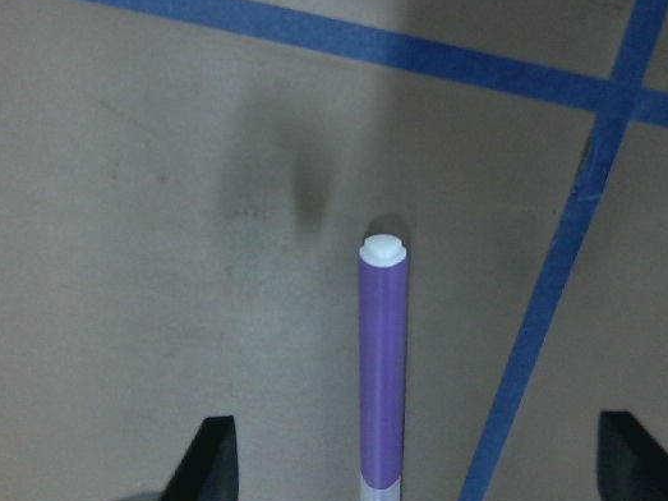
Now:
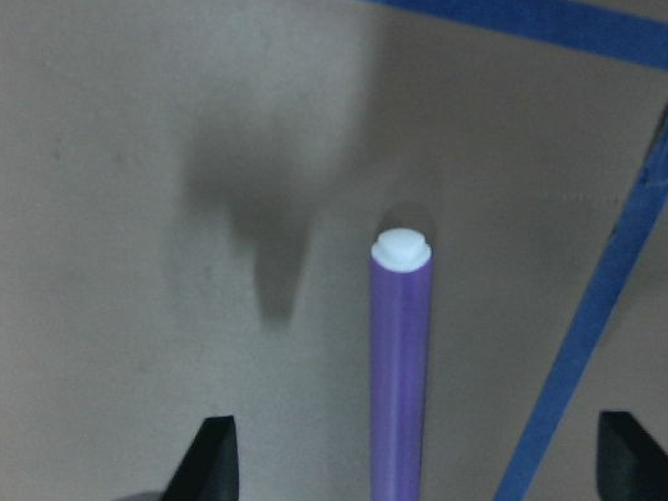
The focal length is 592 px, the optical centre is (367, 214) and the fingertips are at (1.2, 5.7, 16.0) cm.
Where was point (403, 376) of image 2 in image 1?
[386, 356]
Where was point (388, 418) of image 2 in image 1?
[374, 394]
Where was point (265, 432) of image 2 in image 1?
[272, 410]
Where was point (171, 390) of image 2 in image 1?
[195, 372]
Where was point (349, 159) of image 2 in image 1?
[342, 179]
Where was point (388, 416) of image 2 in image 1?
[374, 392]
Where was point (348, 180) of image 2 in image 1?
[341, 196]
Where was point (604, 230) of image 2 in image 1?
[547, 236]
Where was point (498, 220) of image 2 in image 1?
[461, 227]
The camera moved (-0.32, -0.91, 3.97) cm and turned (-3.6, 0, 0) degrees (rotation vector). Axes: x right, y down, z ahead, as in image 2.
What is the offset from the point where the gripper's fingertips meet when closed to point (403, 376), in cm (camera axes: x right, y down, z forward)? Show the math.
Same point in image 1: (386, 356)
Lens distortion: small
With the camera's turn undone = (386, 356) rotated by (3.6, 0, 0) degrees = (386, 317)
Disparity in y = 317 − 376 = -59 px
Pixels from centre = 317 − 214 = 103 px
Depth = (focal length × move down − pixels from centre × move ahead) ÷ disparity = (592 × (-0.91) − 103 × 3.97) ÷ (-59) = (-538.72 − 408.91) ÷ (-59) = -947.63 ÷ (-59) = 16.1 cm
Right of the camera = (x − centre x) × depth ÷ focal length = (403 − 367) × 16.1 ÷ 592 = 1.0 cm
Down from the camera = (y − centre y) × depth ÷ focal length = (376 − 214) × 16.1 ÷ 592 = 4.4 cm
Offset = (right, down, depth) − fingertips = (1.0, 4.4, 16.1) − (1.2, 5.7, 16.0) = (-0.2, -1.3, 0.1) cm
Between the fingers? maybe
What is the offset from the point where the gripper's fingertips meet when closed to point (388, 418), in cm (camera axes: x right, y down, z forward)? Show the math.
Same point in image 1: (374, 394)
Lens distortion: small
With the camera's turn undone = (374, 394) rotated by (3.6, 0, 0) degrees = (374, 354)
Disparity in y = 354 − 418 = -64 px
Pixels from centre = 354 − 214 = 140 px
Depth = (focal length × move down − pixels from centre × move ahead) ÷ disparity = (592 × (-0.91) − 140 × 3.97) ÷ (-64) = (-538.72 − 555.8) ÷ (-64) = -1094.52 ÷ (-64) = 17.1 cm
Right of the camera = (x − centre x) × depth ÷ focal length = (388 − 367) × 17.1 ÷ 592 = 0.6 cm
Down from the camera = (y − centre y) × depth ÷ focal length = (418 − 214) × 17.1 ÷ 592 = 5.9 cm
Offset = (right, down, depth) − fingertips = (0.6, 5.9, 17.1) − (1.2, 5.7, 16.0) = (-0.6, 0.2, 1.1) cm
Between the fingers? maybe
